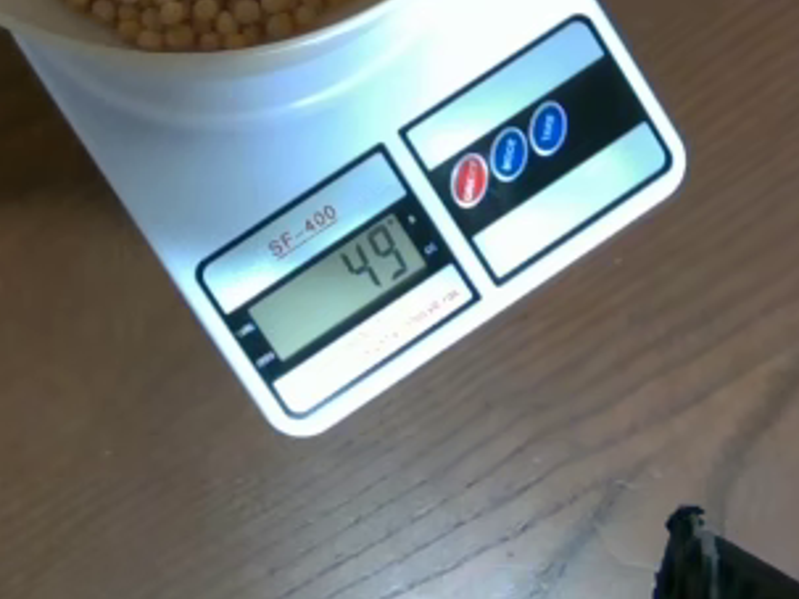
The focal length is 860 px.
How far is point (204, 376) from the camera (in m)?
0.269
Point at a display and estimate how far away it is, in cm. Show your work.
Pixel: (370, 265)
Endpoints: (265, 334), (409, 240)
Apparent size = √((409 − 265)² + (334 − 240)²) = 172 px
Actual size ≈ 5.1 cm
Depth = focal length × actual size ÷ apparent size = 860 × 5.1 ÷ 172 = 25.5 cm
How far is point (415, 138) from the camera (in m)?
0.253
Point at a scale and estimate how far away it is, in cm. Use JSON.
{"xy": [365, 209], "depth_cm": 25.3}
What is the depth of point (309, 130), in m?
0.251
